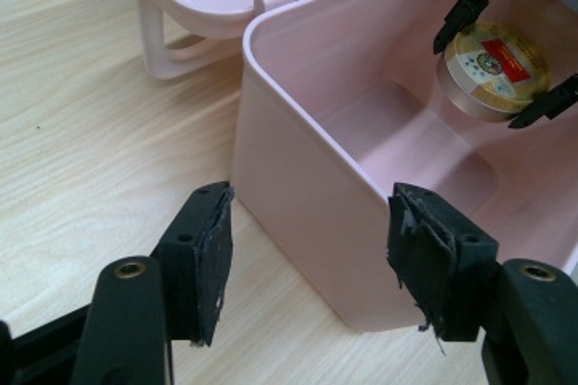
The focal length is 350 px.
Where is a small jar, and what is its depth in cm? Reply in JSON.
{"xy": [492, 68], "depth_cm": 22.3}
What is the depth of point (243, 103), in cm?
17.0
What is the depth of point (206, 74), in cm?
29.9
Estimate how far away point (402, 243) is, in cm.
9.5
